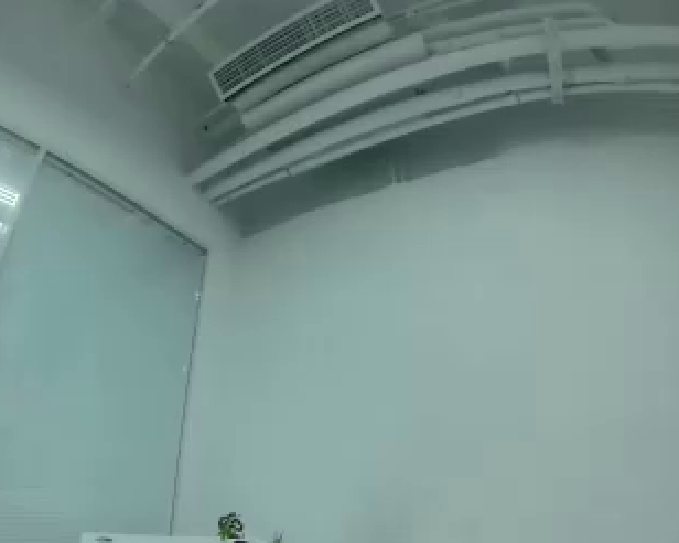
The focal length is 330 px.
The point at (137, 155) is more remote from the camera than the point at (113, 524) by 0.8 m.
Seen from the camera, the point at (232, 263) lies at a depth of 2.3 m.
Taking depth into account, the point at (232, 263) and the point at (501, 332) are 1.7 m apart.
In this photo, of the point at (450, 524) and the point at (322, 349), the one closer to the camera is the point at (450, 524).
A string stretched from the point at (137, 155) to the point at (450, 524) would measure 2.4 m.
